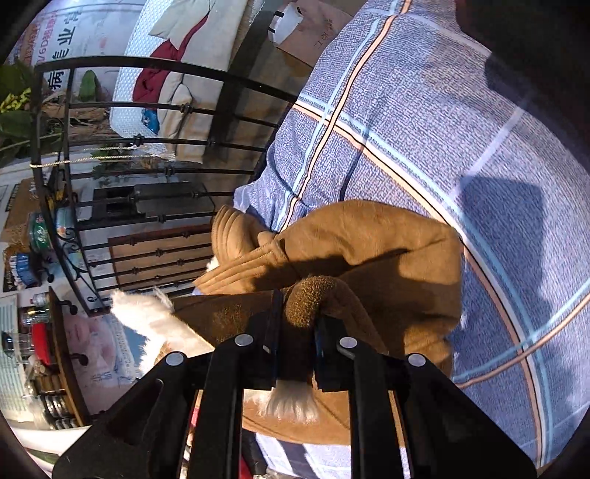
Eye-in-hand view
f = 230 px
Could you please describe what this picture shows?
A black gripper is at a brown garment with pale fluffy trim on a blue striped and checked cloth, beside a black metal headboard-like frame with assorted household items beyond it.
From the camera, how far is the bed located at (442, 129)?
0.139 meters.
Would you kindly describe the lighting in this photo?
Bright light falls across parts of the scene, casting strong, dark shadows.
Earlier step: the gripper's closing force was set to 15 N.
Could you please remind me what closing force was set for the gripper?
The closing force was set to 15 N.
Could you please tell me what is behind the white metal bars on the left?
The metal bars are actually black, and various household items can be seen behind them.
